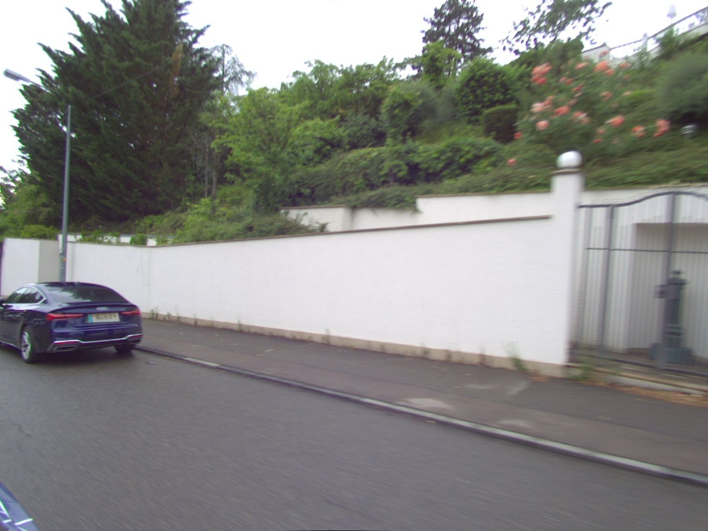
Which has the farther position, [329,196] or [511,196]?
[329,196]

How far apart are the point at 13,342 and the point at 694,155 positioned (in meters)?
12.0

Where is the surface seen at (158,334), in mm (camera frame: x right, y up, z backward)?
(-4670, -1603, -10345)

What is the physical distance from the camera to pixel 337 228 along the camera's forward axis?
35.3 ft

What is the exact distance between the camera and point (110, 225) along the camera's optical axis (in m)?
21.6

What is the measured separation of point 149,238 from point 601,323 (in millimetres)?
14216

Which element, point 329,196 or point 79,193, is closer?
point 329,196

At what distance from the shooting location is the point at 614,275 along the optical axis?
6224 millimetres

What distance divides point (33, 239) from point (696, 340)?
87.0 feet

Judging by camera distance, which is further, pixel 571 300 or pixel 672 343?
pixel 672 343

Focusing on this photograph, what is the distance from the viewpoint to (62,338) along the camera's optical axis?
7064 mm

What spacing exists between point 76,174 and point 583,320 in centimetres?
2077

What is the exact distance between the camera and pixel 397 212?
33.5 feet

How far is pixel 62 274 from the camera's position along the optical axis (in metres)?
18.1

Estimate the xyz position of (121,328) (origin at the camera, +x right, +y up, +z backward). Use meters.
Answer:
(-4.17, -1.09, -7.77)

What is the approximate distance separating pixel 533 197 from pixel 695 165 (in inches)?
93.2

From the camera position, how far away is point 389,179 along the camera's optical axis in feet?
38.8

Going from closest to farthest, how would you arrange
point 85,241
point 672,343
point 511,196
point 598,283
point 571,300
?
point 571,300 → point 672,343 → point 598,283 → point 511,196 → point 85,241

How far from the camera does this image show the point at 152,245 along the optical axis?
15587mm

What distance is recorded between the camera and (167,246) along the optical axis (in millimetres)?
13282

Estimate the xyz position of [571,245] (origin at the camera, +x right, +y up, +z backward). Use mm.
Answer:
(3060, 270, -6359)

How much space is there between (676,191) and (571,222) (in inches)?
48.5

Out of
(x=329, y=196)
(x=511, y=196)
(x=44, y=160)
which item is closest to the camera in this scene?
(x=511, y=196)
